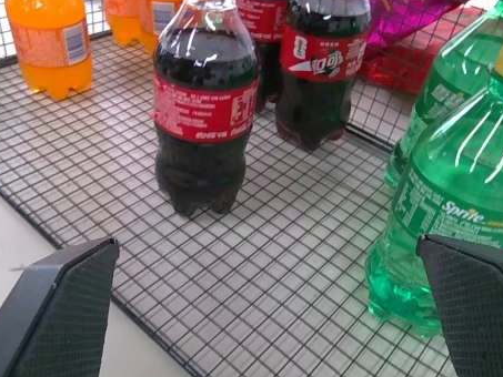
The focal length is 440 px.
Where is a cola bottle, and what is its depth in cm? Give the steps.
Pixel: (328, 21)
Endpoints: (281, 45), (360, 62)
Size in pixels = √((360 − 281)² + (62 − 45)²) = 81 px
Actual size ≈ 5.8 cm
Depth = focal length × actual size ÷ size in pixels = 440 × 5.8 ÷ 81 = 31.5 cm
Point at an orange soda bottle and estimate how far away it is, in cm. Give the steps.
Pixel: (44, 0)
Endpoints: (12, 33), (86, 23)
Size in pixels = √((86 − 12)² + (33 − 23)²) = 75 px
Actual size ≈ 5.9 cm
Depth = focal length × actual size ÷ size in pixels = 440 × 5.9 ÷ 75 = 34.6 cm
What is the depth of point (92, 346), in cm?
8.4
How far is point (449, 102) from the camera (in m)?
0.262
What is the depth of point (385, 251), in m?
0.240
